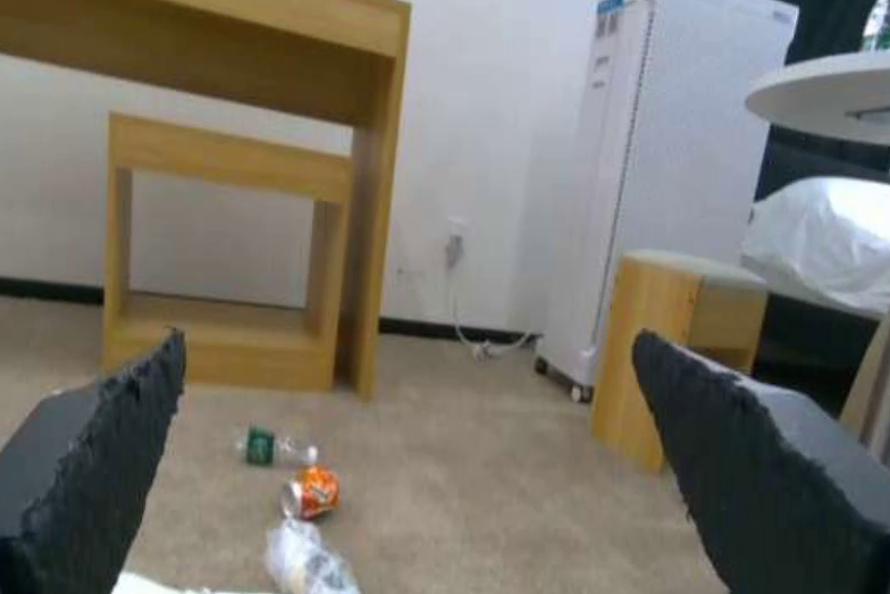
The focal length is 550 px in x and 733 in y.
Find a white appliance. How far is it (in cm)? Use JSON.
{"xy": [668, 143], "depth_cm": 170.8}
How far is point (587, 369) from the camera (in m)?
1.804
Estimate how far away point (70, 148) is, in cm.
178.4
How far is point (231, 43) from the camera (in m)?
1.530
